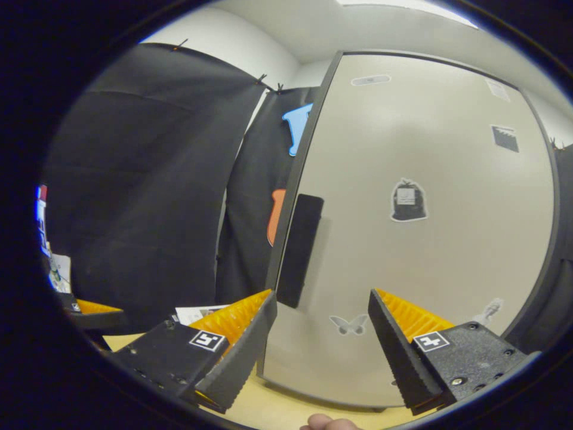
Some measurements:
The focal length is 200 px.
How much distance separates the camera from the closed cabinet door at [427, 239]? roughly 14.0 centimeters
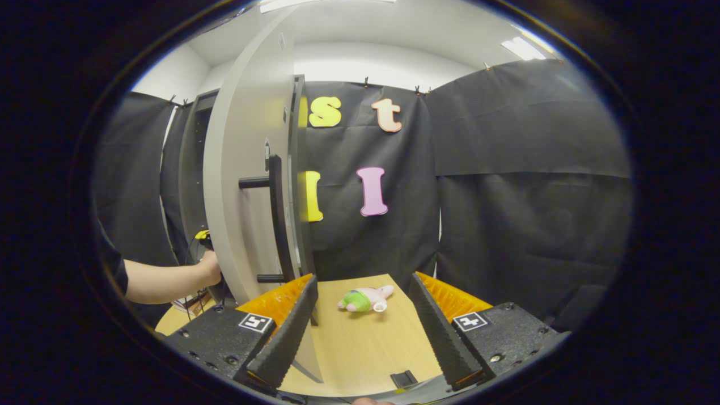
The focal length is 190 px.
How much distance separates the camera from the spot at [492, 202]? roughly 72.4 centimeters
